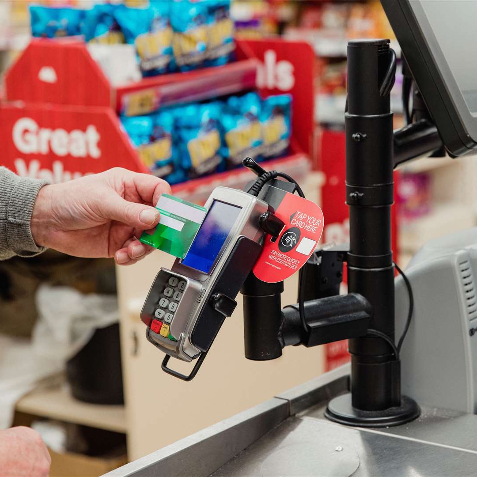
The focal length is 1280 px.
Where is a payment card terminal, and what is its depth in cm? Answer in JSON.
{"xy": [204, 279], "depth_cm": 139.3}
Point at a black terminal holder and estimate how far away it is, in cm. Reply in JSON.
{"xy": [357, 254], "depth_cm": 157.3}
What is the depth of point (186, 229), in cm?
143.0
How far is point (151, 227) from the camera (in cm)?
146.0
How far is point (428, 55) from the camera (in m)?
1.53
